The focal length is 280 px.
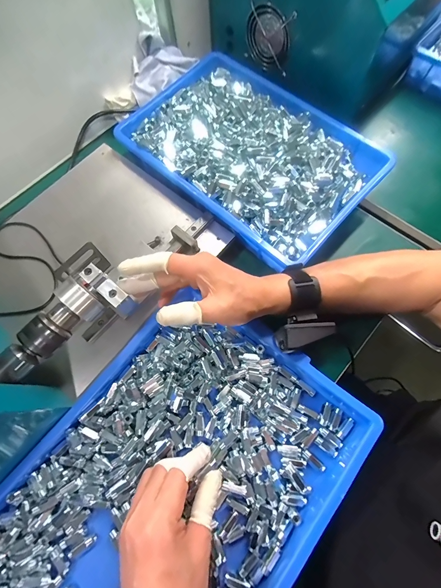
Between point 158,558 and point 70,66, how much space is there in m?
0.633

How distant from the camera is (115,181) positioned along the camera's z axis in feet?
1.478

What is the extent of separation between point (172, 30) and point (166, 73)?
9.8 centimetres

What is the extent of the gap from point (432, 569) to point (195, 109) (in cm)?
56.4

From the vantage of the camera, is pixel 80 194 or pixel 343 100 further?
pixel 343 100

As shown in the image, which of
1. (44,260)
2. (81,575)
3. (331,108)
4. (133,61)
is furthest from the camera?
(331,108)

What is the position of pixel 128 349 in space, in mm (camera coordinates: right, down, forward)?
(-117, 71, 362)

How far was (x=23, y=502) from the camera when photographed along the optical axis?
321mm

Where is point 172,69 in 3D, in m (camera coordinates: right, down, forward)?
(-0.084, -0.388, 0.493)

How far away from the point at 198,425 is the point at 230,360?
8.7 centimetres

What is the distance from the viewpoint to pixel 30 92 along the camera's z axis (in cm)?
43.3

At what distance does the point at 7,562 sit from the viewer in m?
0.302

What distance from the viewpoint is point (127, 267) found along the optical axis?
295 mm

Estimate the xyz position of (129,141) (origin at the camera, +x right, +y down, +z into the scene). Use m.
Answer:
(-0.142, -0.237, 0.444)

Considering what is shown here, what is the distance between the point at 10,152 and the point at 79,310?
0.334 m

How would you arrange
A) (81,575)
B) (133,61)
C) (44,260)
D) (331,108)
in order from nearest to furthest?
(81,575) → (44,260) → (133,61) → (331,108)

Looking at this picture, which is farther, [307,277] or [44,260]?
[44,260]

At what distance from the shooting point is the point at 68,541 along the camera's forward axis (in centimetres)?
31.2

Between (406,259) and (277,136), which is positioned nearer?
(406,259)

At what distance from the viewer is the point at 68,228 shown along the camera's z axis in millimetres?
433

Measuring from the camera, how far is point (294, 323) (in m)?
0.327

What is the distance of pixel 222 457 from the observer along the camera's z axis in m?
0.340

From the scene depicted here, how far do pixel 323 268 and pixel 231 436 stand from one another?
22.6 cm
